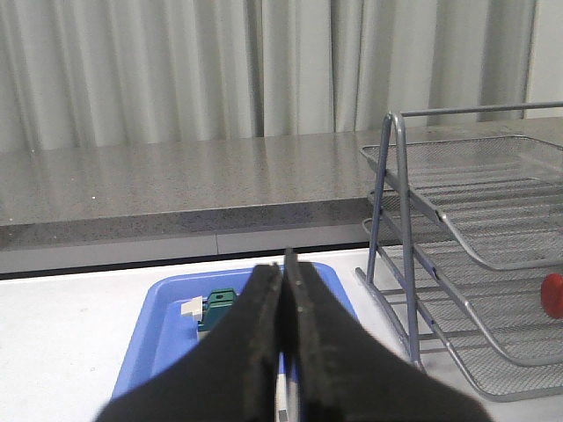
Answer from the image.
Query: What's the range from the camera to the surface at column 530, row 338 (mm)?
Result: 490 millimeters
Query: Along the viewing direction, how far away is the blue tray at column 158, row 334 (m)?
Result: 0.540 meters
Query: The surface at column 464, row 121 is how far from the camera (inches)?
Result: 54.7 inches
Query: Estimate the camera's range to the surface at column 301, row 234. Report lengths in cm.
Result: 74.9 centimeters
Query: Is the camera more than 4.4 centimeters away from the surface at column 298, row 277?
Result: Yes
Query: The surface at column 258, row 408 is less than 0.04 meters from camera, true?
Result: No
